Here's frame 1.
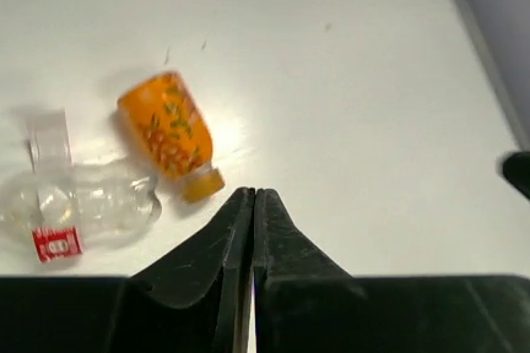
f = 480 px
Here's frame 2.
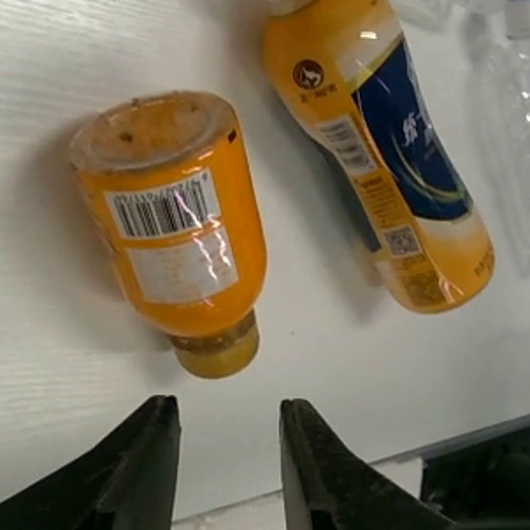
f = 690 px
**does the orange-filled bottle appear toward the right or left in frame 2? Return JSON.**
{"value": "left"}

